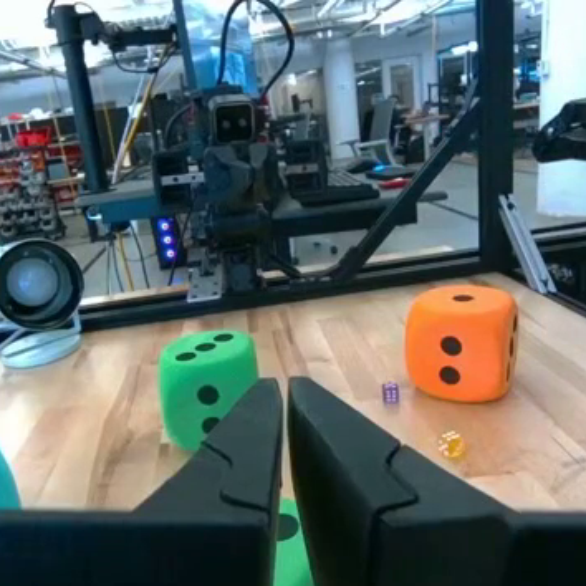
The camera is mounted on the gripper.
finger-to-green die at 209,369 gap (cm): 30.6
depth of the orange-red die at 464,315 (cm): 43.0
side offset from the gripper to the orange-red die at 464,315 (cm; count right as positive): +17.3
